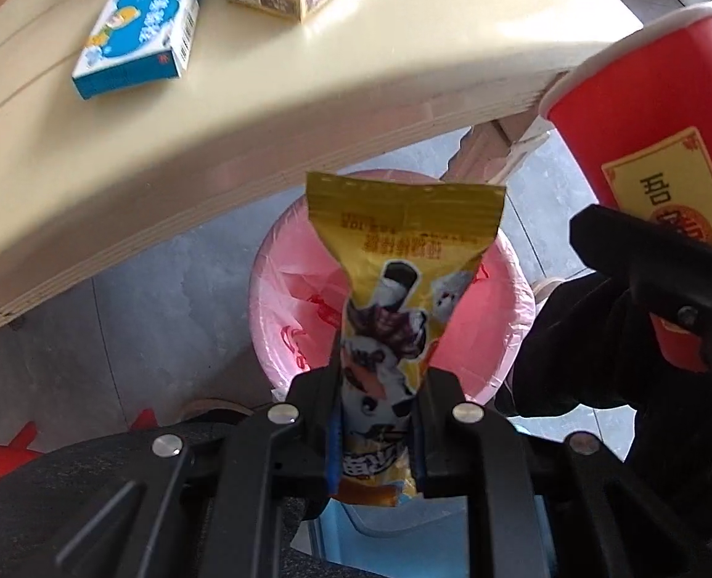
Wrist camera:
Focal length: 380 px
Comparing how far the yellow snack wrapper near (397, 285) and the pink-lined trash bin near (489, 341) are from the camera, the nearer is the yellow snack wrapper.
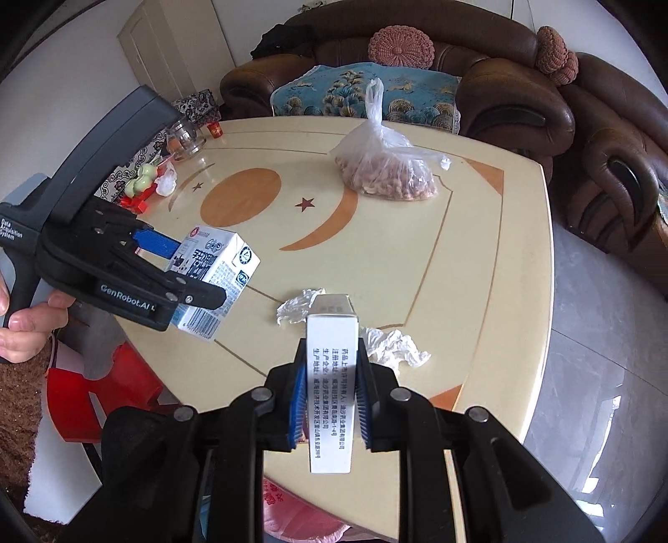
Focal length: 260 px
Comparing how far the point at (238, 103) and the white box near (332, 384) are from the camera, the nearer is the white box near (332, 384).
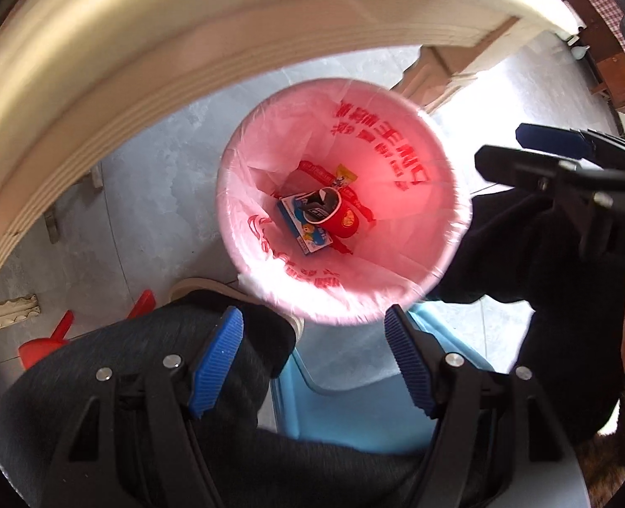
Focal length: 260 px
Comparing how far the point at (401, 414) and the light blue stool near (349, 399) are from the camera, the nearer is the point at (401, 414).
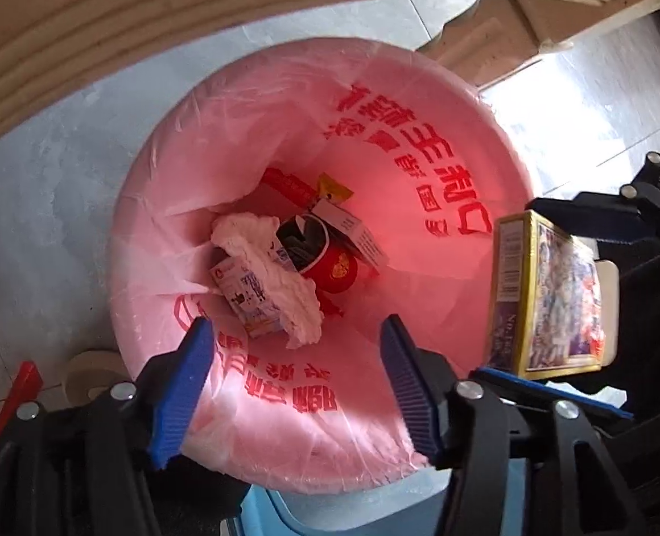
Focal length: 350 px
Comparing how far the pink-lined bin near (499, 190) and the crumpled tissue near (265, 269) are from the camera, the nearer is the pink-lined bin.
